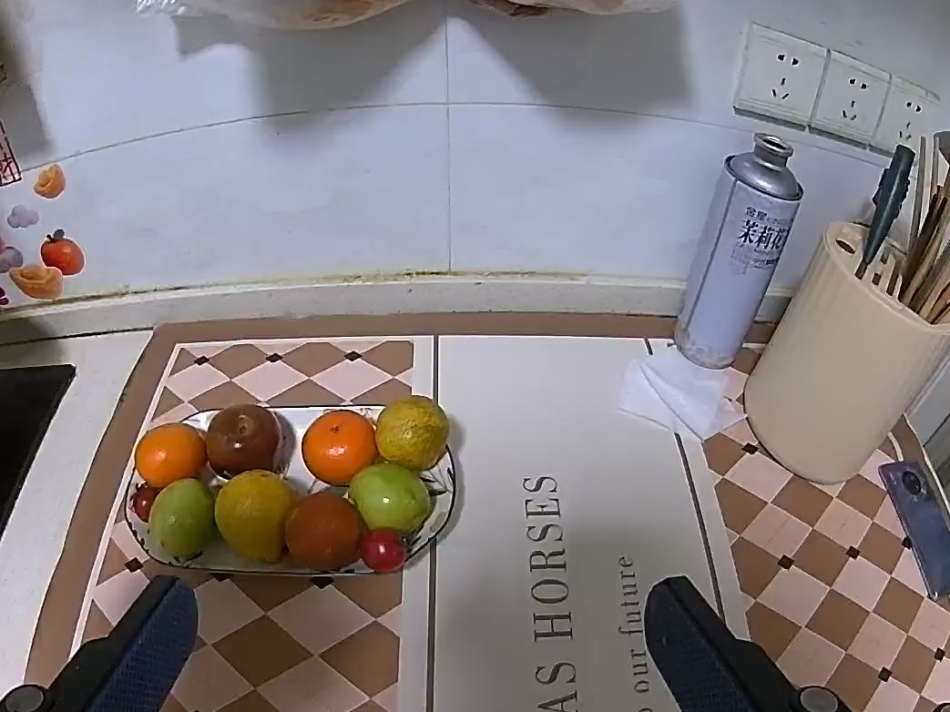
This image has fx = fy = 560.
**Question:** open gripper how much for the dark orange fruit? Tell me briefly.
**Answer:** That'd be about 0.051 m.

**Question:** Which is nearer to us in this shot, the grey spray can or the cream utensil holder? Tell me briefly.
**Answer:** The cream utensil holder, I think.

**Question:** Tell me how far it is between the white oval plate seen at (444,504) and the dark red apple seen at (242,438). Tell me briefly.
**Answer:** They're about 0.164 m apart.

